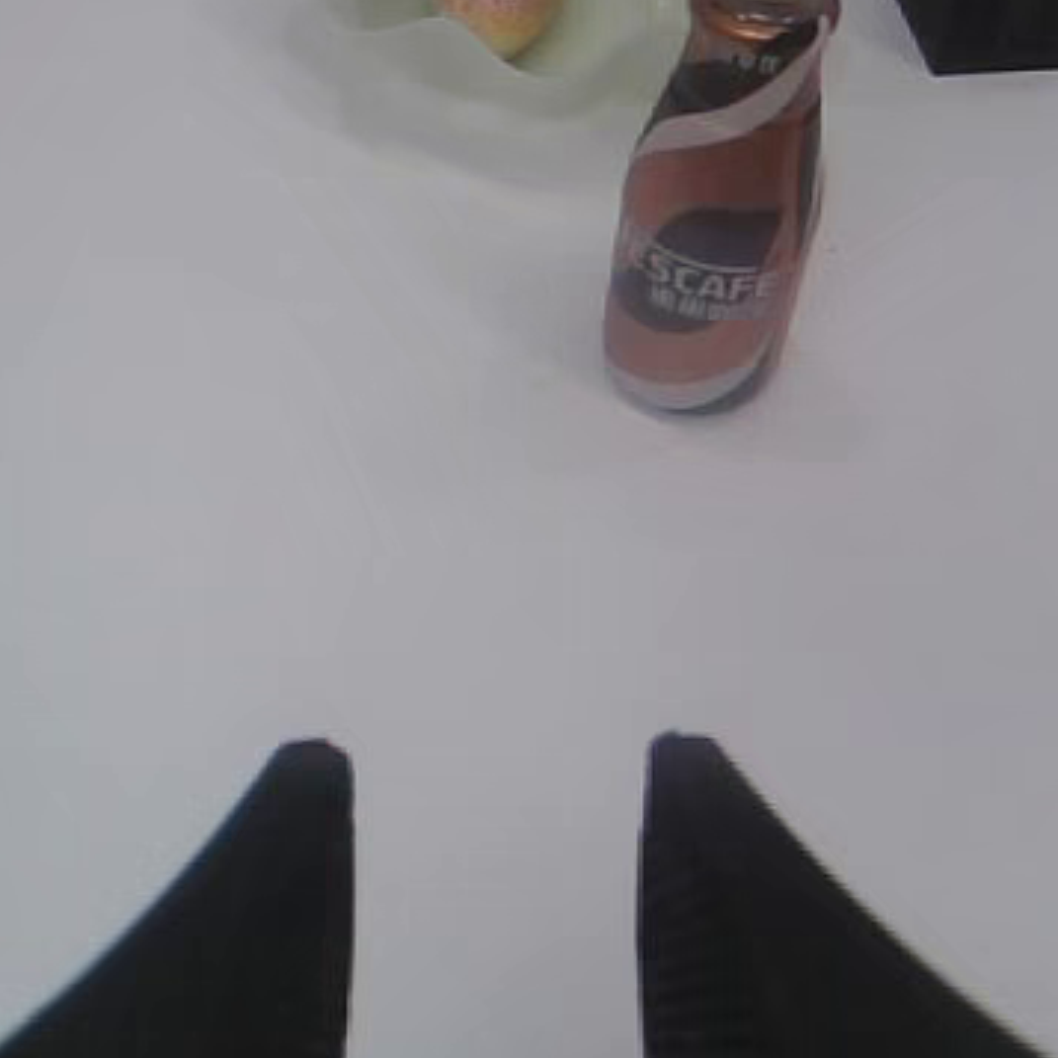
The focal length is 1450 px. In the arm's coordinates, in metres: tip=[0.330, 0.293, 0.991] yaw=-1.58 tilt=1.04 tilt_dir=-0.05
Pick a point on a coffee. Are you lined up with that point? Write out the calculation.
Coffee: pixel (721, 155)
Where the gripper would land if lowered vertically: below the image
Offset right in the image ~ 0.072 m
Offset up in the image ~ 0.256 m
Image right, in the arm's axes = (cos(yaw), sin(yaw)) = (cos(-1.58), sin(-1.58)) = (-0.009, -1.000)
Image up, in the arm's axes = (-sin(yaw), cos(yaw)) = (1.000, -0.009)
Move = offset right * image right + offset up * image up = 0.072 * (-0.009, -1.000) + 0.256 * (1.000, -0.009) = (0.255, -0.074) m
Goal = tip + move = (0.330, 0.293) + (0.255, -0.074) = (0.585, 0.219) m
Length of the move = sqrt(0.255**2 + (-0.074)**2) = 0.266 m
Lined up (within 0.02 m)? 0.266 >= 0.02, so no
